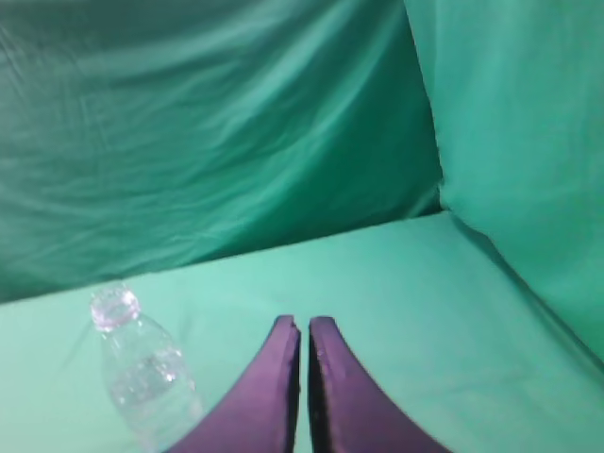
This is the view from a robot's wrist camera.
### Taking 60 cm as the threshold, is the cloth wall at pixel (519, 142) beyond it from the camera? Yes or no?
No.

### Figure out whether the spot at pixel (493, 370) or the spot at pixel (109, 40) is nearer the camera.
The spot at pixel (493, 370).

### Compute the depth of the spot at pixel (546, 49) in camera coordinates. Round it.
32 cm.

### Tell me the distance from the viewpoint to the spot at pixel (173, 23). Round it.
63 cm.

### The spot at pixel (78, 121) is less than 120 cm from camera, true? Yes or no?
Yes.

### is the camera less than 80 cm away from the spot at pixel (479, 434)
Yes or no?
Yes.

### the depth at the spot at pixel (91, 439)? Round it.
44 cm.

